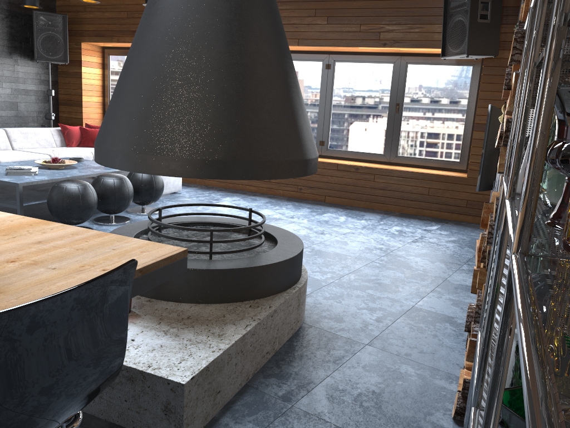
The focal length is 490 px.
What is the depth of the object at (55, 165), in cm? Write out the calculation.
Edges: (35, 162), (77, 162)
Real size ≈ 43.1 cm
Size in pixels = 77 − 35 = 42 px
Distance from the camera = focal length × real size ÷ size in pixels = 490 × 43.1 ÷ 42 = 502.8 cm
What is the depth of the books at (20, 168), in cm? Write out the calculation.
Edges: (6, 168), (35, 168)
Real size ≈ 27.1 cm
Size in pixels = 35 − 6 = 29 px
Distance from the camera = focal length × real size ÷ size in pixels = 490 × 27.1 ÷ 29 = 457.9 cm
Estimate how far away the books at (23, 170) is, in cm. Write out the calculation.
Edges: (5, 170), (38, 170)
Real size ≈ 30.0 cm
Size in pixels = 38 − 5 = 33 px
Distance from the camera = focal length × real size ÷ size in pixels = 490 × 30.0 ÷ 33 = 445.5 cm
